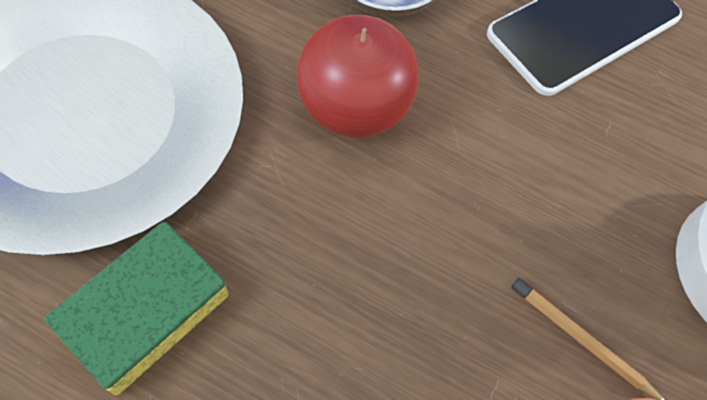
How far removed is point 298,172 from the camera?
448mm

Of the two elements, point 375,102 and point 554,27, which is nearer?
point 375,102

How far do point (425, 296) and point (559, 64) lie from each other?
21.8cm

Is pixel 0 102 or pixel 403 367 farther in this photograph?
pixel 0 102

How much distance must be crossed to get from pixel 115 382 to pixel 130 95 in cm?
20.6

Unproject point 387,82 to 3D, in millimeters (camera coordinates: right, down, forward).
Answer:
(21, -75, 406)

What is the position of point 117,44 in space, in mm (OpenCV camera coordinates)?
(-175, -116, 478)

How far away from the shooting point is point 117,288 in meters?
0.375

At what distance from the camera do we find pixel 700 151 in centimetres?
48.4

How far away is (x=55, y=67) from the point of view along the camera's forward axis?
46.5 centimetres

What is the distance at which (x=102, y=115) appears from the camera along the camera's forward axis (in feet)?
1.479

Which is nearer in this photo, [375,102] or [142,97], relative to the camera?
[375,102]

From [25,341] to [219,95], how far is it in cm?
20.0

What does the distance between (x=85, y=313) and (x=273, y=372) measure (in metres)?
0.113

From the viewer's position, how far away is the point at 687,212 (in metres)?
0.460

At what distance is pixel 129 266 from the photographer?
0.381 meters

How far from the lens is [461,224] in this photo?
0.441 m
